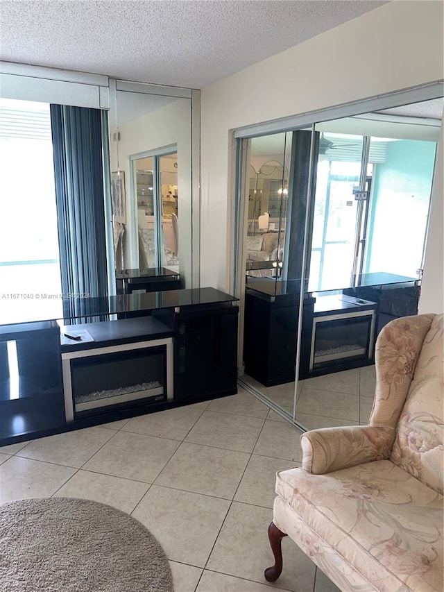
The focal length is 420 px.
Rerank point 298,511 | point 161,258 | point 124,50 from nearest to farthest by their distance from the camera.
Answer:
point 298,511
point 124,50
point 161,258

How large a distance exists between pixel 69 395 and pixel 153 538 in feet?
4.07

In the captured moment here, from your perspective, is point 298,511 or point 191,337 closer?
point 298,511

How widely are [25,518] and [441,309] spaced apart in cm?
228

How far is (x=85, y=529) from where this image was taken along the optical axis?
203 centimetres

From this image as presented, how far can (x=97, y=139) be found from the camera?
3477mm

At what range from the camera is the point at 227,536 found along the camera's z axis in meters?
2.03

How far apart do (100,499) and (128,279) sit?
198 cm

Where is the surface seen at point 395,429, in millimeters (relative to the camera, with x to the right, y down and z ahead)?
(771, 593, 1858)

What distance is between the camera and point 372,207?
8.00 ft

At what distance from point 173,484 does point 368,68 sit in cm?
251

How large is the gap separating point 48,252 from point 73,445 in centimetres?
169

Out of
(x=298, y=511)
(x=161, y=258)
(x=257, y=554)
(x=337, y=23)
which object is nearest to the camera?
(x=298, y=511)

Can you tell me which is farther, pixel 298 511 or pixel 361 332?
pixel 361 332

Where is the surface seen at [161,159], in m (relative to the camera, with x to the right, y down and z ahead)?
(-0.54, -1.21, 3.72)

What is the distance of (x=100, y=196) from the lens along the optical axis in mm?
3570

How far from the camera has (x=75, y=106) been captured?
11.0 feet

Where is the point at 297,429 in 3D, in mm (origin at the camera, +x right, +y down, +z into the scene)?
(544, 963, 3016)

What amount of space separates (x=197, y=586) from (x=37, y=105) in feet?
11.1

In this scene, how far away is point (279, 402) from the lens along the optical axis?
335cm

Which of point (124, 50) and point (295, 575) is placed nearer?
point (295, 575)

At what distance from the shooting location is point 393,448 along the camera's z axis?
6.07ft

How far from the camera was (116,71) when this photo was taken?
10.6 feet
